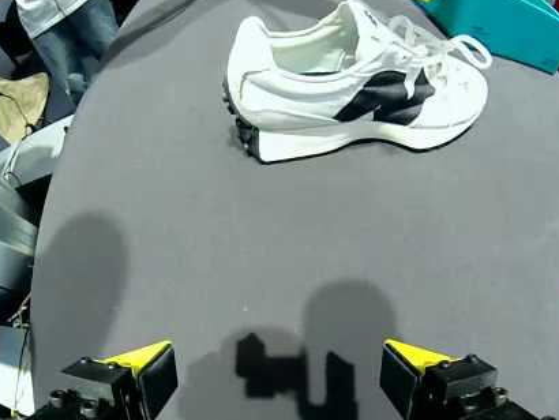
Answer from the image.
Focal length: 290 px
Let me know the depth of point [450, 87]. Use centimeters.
23.0 cm

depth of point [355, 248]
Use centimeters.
23.0 cm

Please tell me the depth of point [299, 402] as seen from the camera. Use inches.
7.0 in

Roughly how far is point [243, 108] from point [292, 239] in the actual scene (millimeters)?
114 mm

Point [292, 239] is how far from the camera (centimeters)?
23.7 cm

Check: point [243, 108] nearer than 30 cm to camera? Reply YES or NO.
YES

